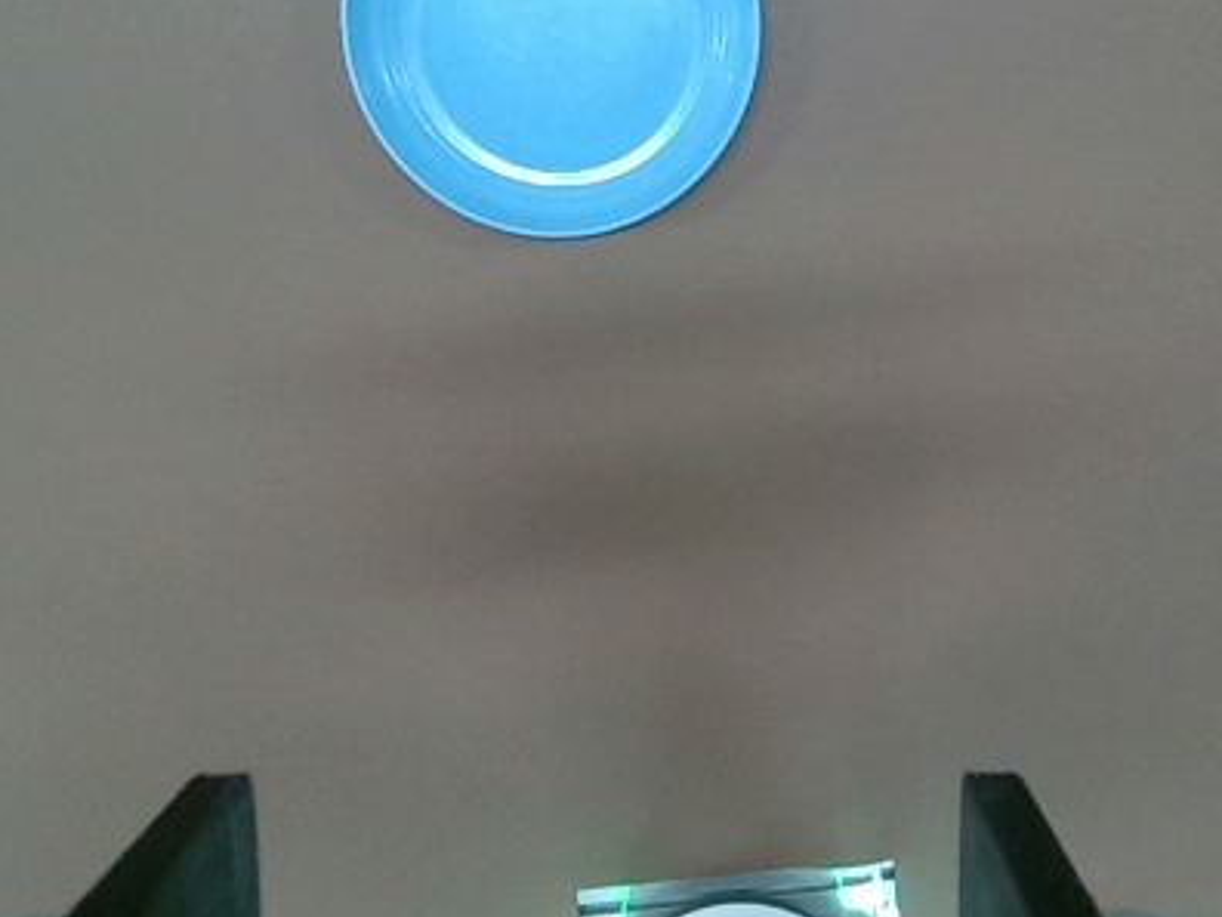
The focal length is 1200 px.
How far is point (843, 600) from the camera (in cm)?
67.2
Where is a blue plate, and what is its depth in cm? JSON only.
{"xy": [550, 1], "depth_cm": 57.7}
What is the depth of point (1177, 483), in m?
0.658
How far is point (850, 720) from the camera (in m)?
0.693
